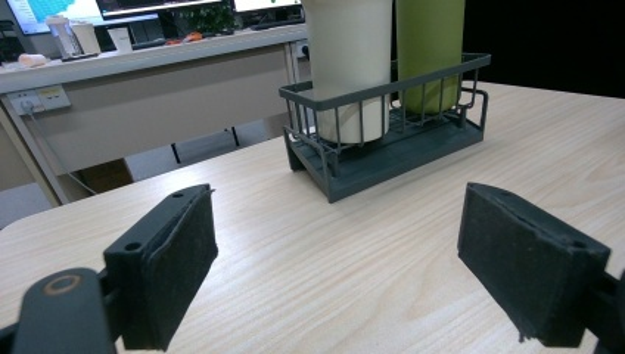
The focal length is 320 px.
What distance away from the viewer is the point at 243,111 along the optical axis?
1.63 meters

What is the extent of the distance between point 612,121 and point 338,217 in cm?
40.3

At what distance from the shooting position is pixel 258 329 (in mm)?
205

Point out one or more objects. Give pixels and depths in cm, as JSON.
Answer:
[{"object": "basket", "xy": [383, 148], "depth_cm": 37.3}]

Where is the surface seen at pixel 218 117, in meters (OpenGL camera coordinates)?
(-0.459, 0.294, -1.570)

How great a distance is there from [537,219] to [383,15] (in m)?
0.26

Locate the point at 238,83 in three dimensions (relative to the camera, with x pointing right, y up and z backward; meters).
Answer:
(-0.363, 0.458, -1.560)

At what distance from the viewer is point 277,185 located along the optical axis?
37.5 centimetres

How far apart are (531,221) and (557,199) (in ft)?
0.90

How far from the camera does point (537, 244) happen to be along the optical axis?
6.7 cm

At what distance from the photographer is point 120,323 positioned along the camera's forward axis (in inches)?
2.53

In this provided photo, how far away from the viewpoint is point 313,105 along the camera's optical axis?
288mm

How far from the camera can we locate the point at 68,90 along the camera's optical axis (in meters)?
1.26

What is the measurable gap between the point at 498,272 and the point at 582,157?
1.204 ft

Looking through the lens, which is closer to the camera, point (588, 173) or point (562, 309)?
point (562, 309)

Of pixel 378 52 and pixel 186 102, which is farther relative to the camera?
pixel 186 102

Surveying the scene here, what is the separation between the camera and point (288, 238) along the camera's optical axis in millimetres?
283

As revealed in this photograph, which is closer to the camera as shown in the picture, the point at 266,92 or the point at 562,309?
the point at 562,309
